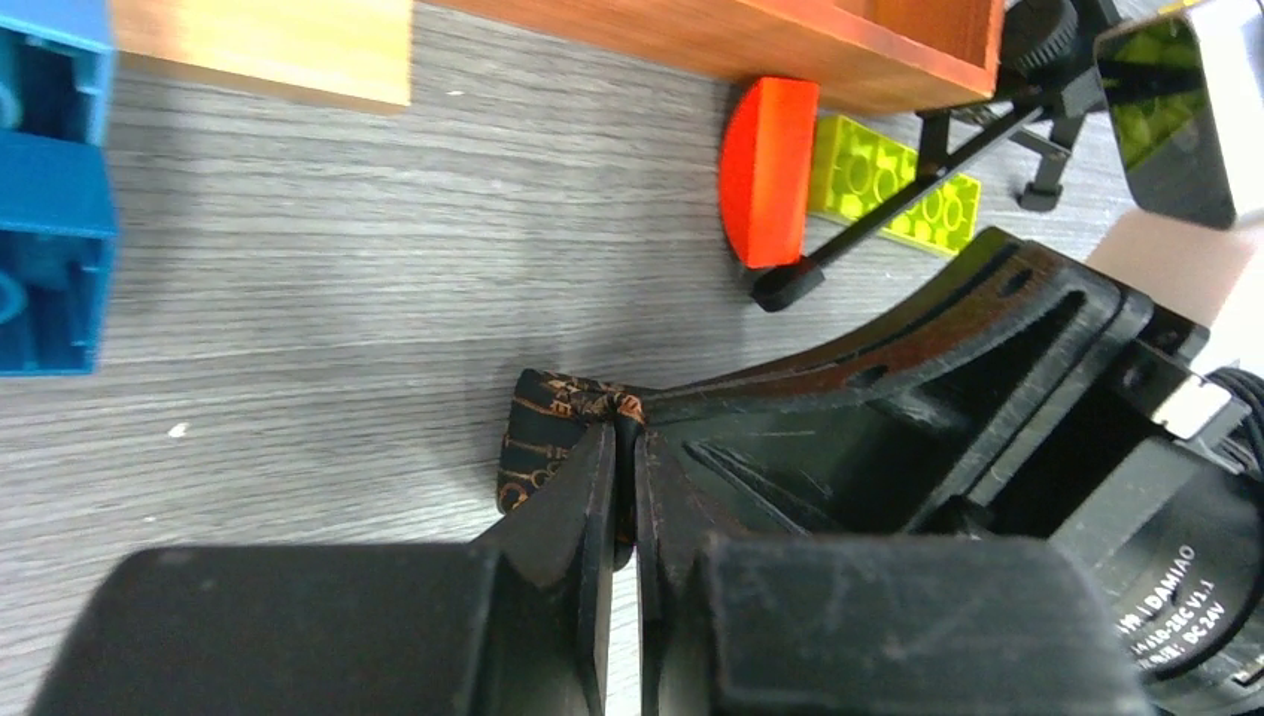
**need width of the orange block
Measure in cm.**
2.8 centimetres

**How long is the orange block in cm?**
5.4 centimetres

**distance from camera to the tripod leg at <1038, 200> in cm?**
30.4 centimetres

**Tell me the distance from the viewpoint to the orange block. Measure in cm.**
18.8 centimetres

